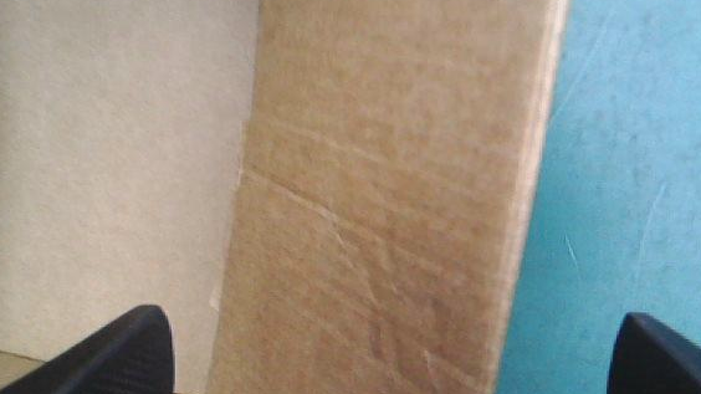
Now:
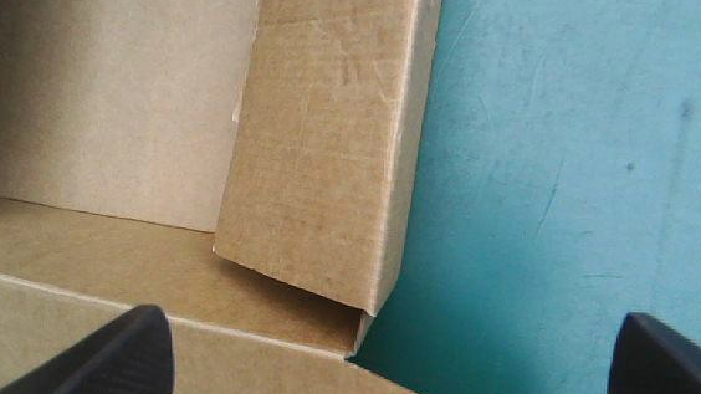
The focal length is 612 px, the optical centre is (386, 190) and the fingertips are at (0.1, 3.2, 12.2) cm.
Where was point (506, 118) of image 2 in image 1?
[602, 271]
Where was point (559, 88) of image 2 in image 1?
[687, 232]
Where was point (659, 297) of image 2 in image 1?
out of view
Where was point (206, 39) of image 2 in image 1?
[170, 132]
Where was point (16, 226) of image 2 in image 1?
out of view
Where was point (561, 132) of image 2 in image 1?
[683, 295]
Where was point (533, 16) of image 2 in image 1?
[656, 119]
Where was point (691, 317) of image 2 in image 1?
out of view
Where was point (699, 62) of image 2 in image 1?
out of view
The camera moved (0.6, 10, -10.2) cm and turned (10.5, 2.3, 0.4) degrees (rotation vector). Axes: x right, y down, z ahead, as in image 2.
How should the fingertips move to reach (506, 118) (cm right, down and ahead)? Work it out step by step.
Same point in image 1: (602, 271)
Lens distortion: small
Corrected for the turn = (602, 271) rotated by (-10.5, -2.3, -0.4) degrees = (584, 386)
Disparity in y = 386 - 118 = 268 px
Pixels from centre = 386 - 190 = 196 px
Depth = (focal length × move down - pixels from centre × move ahead) / disparity = (612 × 10 - 196 × (-10.2)) / 268 = (6120 - (-1999.2)) / 268 = 8119.2 / 268 = 30.3 cm
Right of the camera = (x - centre x) × depth / focal length = (506 - 386) × 30.3 / 612 = 5.9 cm
Down from the camera = (y - centre y) × depth / focal length = (118 - 190) × 30.3 / 612 = -3.6 cm
Offset = (right, down, depth) - fingertips = (5.9, -3.6, 30.3) - (0.1, 3.2, 12.2) = (5.8, -6.8, 18.1) cm
Between the fingers? no
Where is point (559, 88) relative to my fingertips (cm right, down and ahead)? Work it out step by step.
Same point in image 1: (687, 232)
Lens distortion: small
Corrected for the turn = (687, 232) rotated by (-10.5, -2.3, -0.4) degrees = (666, 343)
Disparity in y = 343 - 88 = 255 px
Pixels from centre = 343 - 190 = 153 px
Depth = (focal length × move down - pixels from centre × move ahead) / disparity = (612 × 10 - 153 × (-10.2)) / 255 = (6120 - (-1560.6)) / 255 = 7680.6 / 255 = 30.1 cm
Right of the camera = (x - centre x) × depth / focal length = (559 - 386) × 30.1 / 612 = 8.5 cm
Down from the camera = (y - centre y) × depth / focal length = (88 - 190) × 30.1 / 612 = -5.0 cm
Offset = (right, down, depth) - fingertips = (8.5, -5.0, 30.1) - (0.1, 3.2, 12.2) = (8.4, -8.2, 17.9) cm
Between the fingers? no
